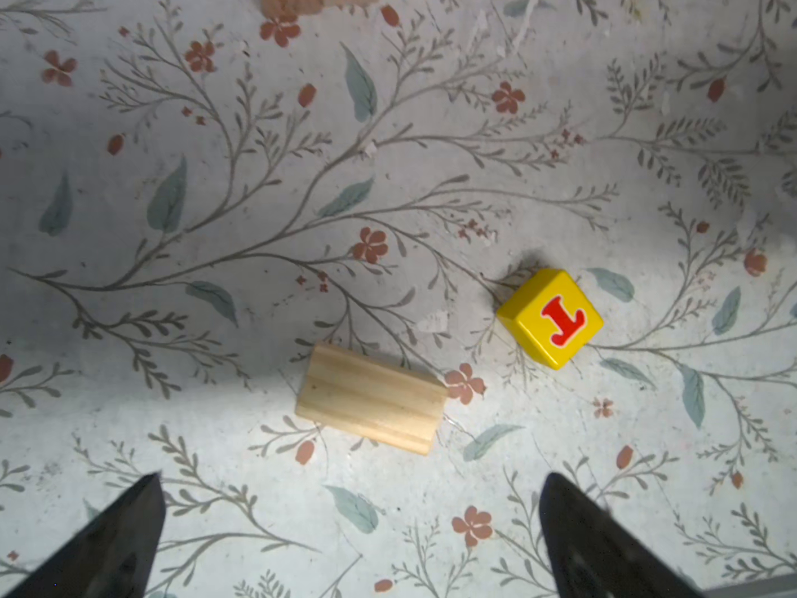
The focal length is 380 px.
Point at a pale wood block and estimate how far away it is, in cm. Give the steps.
Location: (382, 402)
Edge pixels: (306, 377), (439, 421)
Apparent span = sqrt((439 - 306)**2 + (421 - 377)**2) = 140 px
Real span ~ 5.9 cm
Distance = focal length * real span / apparent span = 380 * 5.9 / 140 = 16.0 cm
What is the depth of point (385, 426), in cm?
16.1
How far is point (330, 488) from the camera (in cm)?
17.5
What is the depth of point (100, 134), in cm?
16.0
